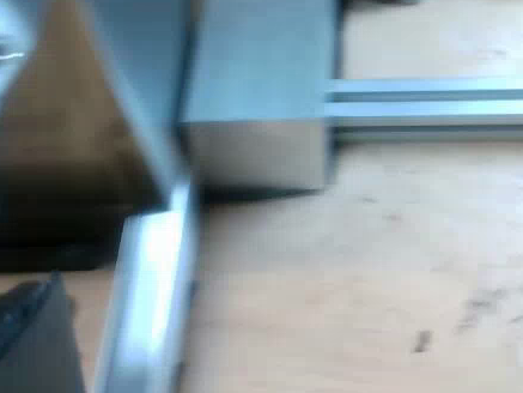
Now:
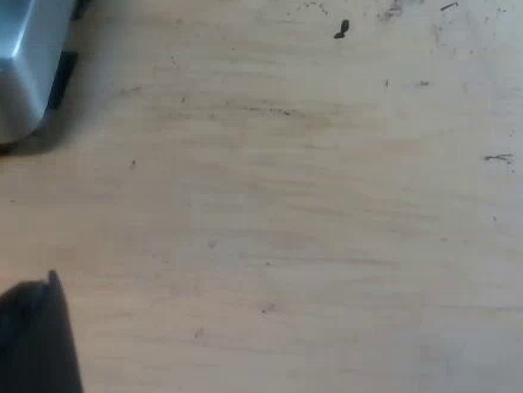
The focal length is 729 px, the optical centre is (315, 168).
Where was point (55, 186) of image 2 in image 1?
out of view
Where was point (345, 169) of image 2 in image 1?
out of view
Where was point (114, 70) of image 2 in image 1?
[215, 382]
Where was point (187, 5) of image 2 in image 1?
[278, 306]
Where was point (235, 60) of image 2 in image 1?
[326, 376]
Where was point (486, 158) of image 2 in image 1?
out of view
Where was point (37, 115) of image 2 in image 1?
out of view
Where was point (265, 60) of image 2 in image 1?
[354, 377]
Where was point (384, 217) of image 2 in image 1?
out of view
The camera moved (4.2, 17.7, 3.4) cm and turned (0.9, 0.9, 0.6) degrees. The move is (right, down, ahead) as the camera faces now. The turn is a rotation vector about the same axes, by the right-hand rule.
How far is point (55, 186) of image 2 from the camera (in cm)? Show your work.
Same point in image 1: out of view, so can't triangulate
Depth by eye ≈ 33.8 cm
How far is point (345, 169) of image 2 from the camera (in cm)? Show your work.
Same point in image 1: out of view, so can't triangulate
Depth by eye ≈ 33.1 cm
